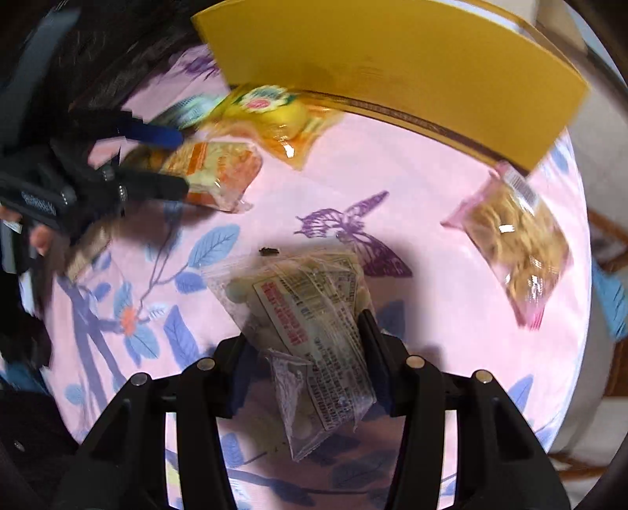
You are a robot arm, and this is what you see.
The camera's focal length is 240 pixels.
The floral pink cloth at column 412, row 188 vs the printed label at column 309, row 314: how much deeper into the scene is the first?
=> 6.5cm.
Quick sanity check: point column 352, row 361 more than 21cm out from the camera? Write 1 for yes and 0 for no.
=> 0
Camera-to-pink-edged cookie bag at column 517, row 243 range?
=> 11.3cm.
Does point column 437, row 85 lie beyond 21cm of the camera? Write 1 for yes and 0 for no.
=> 0
does point column 391, row 123 sit closer to the lens than point column 456, row 134 does
Write 1 for yes and 0 for no.
=> 0
What is the depth value of point column 193, row 228?
=> 17.5cm.
